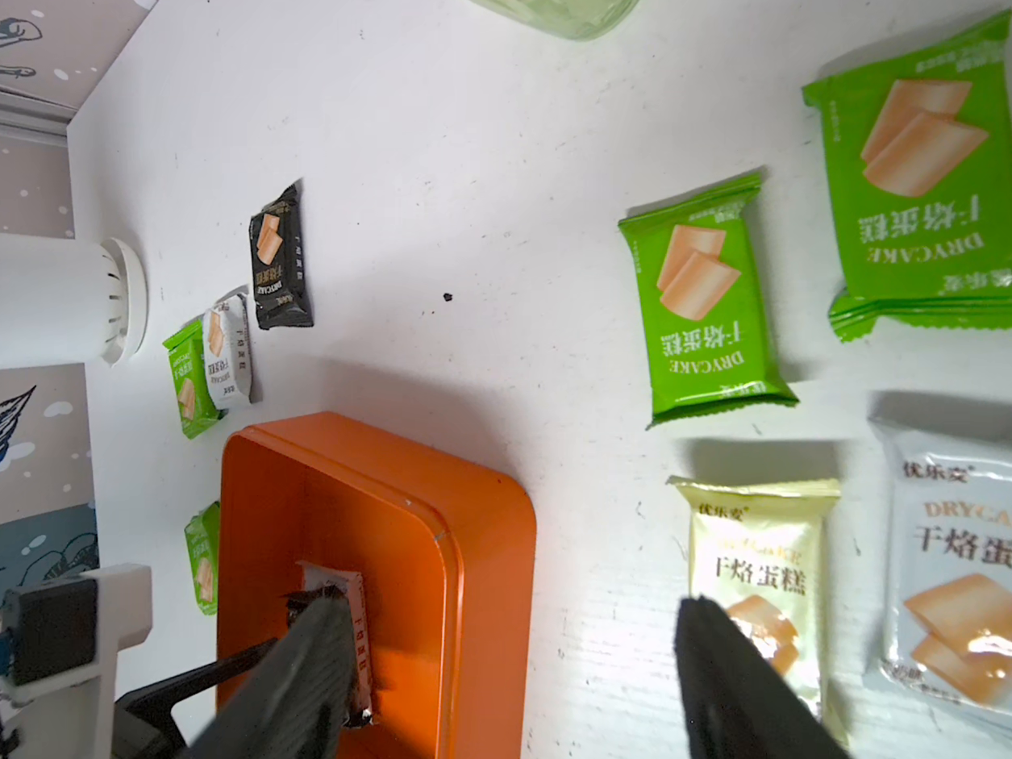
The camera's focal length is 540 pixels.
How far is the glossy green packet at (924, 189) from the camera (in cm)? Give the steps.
Physical size ≈ 7.5 cm
Edges: (903, 56), (946, 326)
Size in the image = √((946 - 903)² + (326 - 56)²) = 273 px
Depth = focal length · physical size / size in the image = 540 · 7.5 / 273 = 14.8 cm
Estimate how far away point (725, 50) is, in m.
0.204
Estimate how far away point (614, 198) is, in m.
0.231
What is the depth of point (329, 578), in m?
0.323
